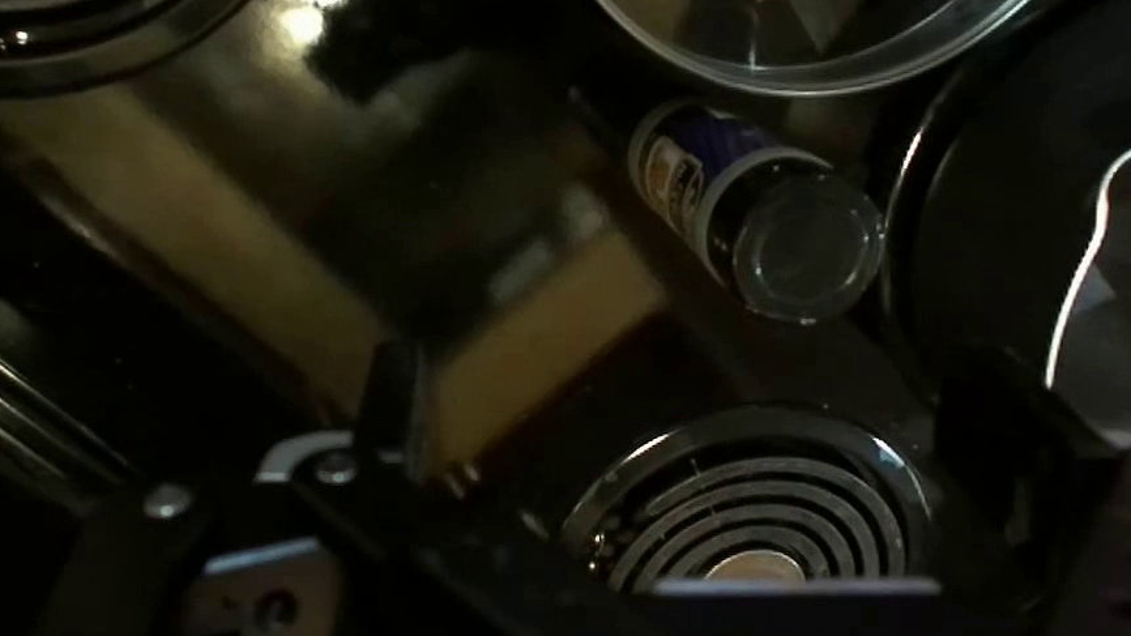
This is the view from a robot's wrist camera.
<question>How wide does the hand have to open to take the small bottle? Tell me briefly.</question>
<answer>About 4.0 centimeters.</answer>
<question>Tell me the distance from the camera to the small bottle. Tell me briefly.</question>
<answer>About 25.2 centimeters from the camera.</answer>
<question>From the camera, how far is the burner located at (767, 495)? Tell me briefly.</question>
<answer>Depth: 41.8 centimeters.</answer>
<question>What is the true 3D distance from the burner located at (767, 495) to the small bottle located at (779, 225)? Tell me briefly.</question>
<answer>Just about 20.2 centimeters.</answer>
